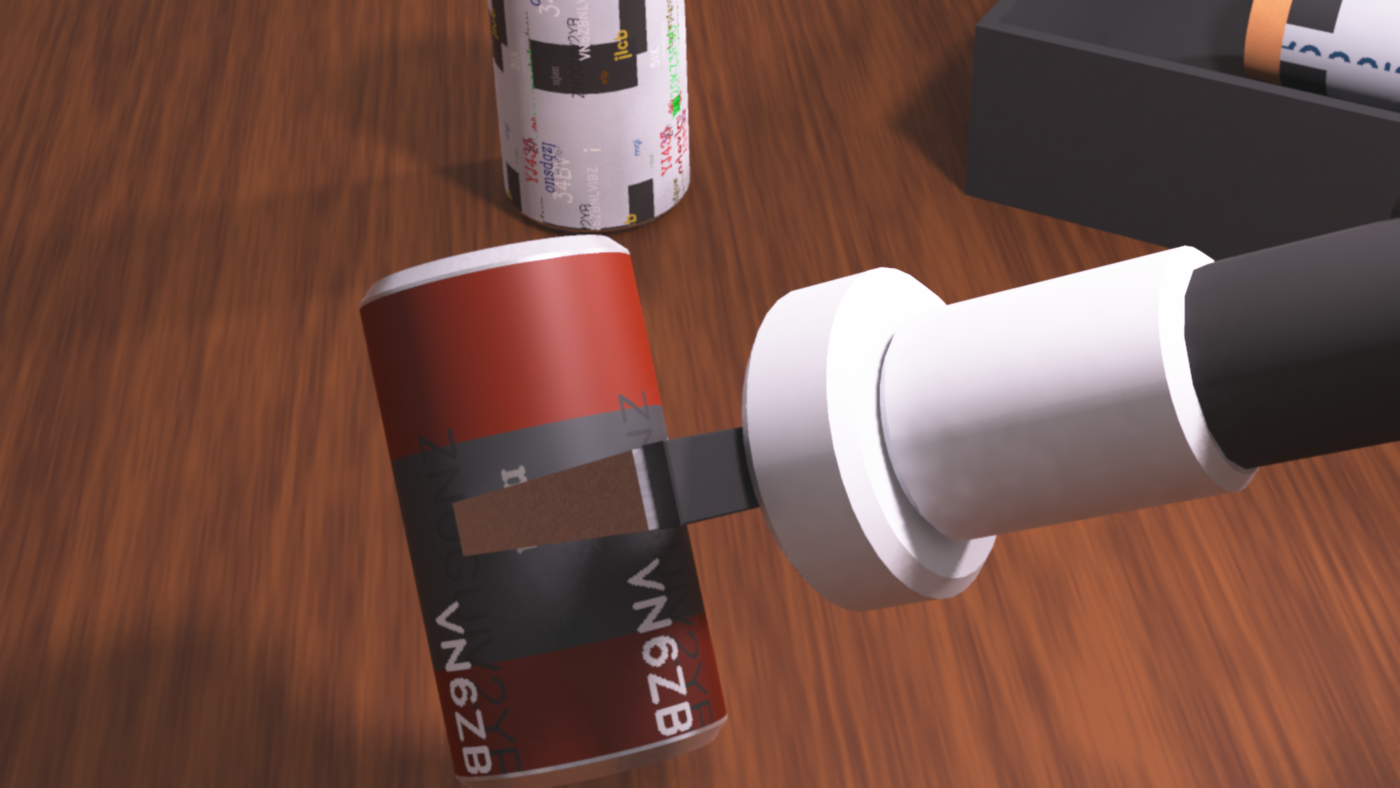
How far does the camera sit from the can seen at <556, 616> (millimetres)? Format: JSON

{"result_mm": 480}

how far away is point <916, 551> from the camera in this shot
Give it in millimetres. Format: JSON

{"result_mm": 439}

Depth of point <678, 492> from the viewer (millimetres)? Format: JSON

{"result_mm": 421}

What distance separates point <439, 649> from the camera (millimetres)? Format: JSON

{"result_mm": 497}

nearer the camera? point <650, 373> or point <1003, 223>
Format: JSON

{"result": "point <650, 373>"}

